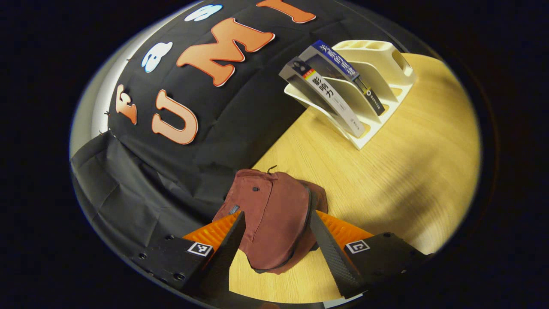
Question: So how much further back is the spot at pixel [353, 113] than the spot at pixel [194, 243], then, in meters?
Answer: 0.192

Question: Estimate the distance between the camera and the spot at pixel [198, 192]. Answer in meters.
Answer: 0.776

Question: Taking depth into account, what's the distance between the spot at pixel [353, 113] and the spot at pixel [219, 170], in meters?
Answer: 0.781

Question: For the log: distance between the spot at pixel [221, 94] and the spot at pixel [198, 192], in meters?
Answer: 0.686

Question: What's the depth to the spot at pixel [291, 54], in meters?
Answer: 0.425

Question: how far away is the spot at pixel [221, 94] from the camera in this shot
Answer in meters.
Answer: 0.511

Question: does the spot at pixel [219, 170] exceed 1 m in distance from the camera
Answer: No.

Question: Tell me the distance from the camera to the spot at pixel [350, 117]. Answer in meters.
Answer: 0.261

